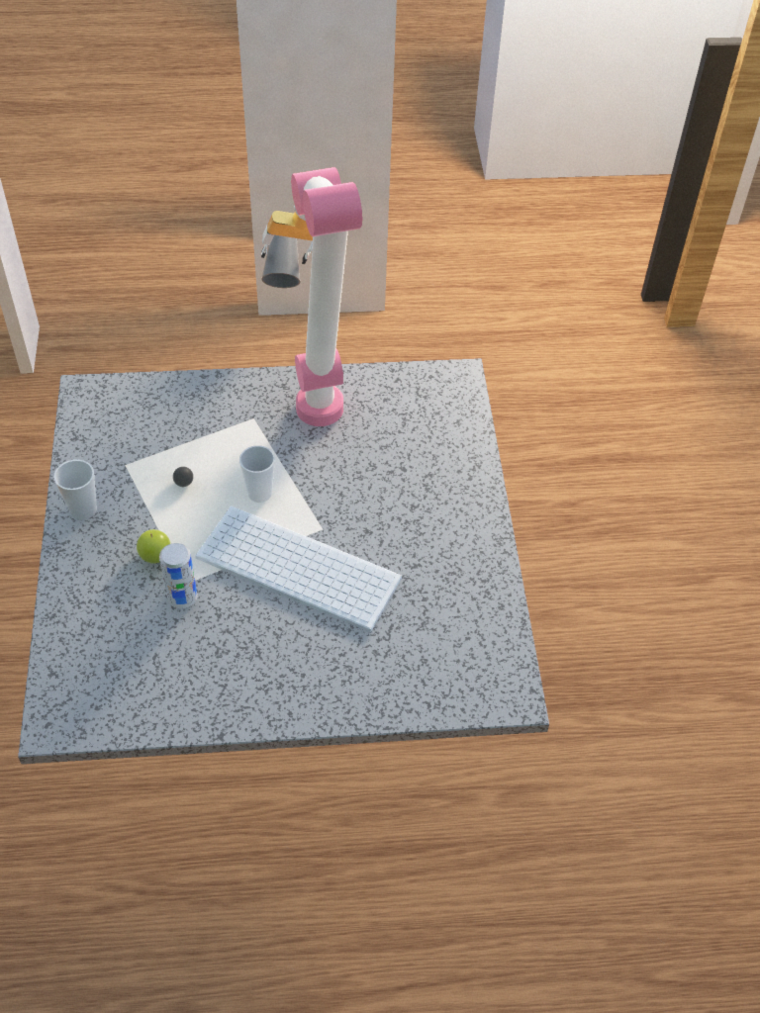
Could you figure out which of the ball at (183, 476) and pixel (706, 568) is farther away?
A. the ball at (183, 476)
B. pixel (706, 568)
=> B
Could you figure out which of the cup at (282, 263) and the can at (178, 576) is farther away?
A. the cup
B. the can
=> A
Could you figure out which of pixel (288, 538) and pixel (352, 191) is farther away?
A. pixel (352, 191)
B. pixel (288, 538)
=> B
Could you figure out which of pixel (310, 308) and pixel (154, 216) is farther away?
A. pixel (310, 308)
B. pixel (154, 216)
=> B
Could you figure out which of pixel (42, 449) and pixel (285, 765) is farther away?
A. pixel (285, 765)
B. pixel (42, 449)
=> B
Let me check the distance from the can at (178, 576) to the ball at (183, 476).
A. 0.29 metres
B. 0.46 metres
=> A
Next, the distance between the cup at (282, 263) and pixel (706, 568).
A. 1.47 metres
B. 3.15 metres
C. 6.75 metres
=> A
